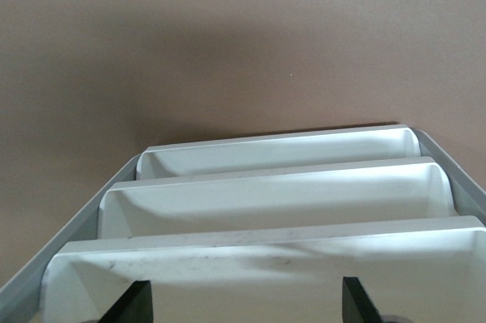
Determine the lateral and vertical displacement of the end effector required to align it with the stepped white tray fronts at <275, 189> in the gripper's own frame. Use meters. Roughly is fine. 0.01 to the right, then 0.04 up
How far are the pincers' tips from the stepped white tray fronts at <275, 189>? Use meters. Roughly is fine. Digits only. 0.09
